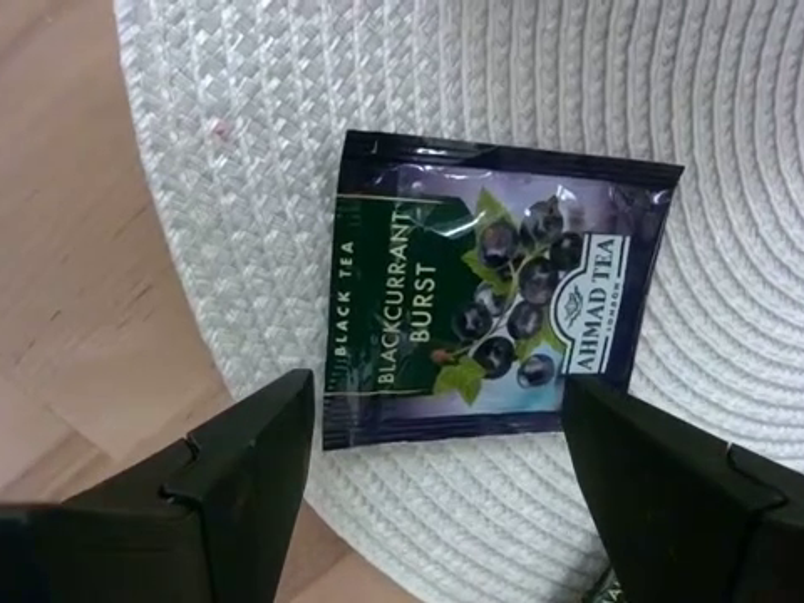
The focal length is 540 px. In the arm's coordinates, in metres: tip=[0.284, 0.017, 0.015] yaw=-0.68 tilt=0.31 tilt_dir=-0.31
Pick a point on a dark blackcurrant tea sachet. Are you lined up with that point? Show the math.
Dark blackcurrant tea sachet: at (489, 302)
Where the gripper would land: (438, 388)
Error right in the picture ≈ 0.011 m
Error up in the picture ≈ 0.018 m
Picture right, in the arm's axes = (cos(yaw), sin(yaw)) = (cos(-0.68), sin(-0.68)) = (0.778, -0.629)
Picture up, in the arm's axes = (-sin(yaw), cos(yaw)) = (0.629, 0.778)
Move = error right × picture right + error up × picture up = 0.011 × (0.778, -0.629) + 0.018 × (0.629, 0.778) = (0.020, 0.007) m
Target = tip + move = (0.284, 0.017) + (0.020, 0.007) = (0.304, 0.024) m
Length of the move = √(0.020² + 0.007²) = 0.021 m
Lined up (within 0.02 m)? 0.021 ≥ 0.02, so no
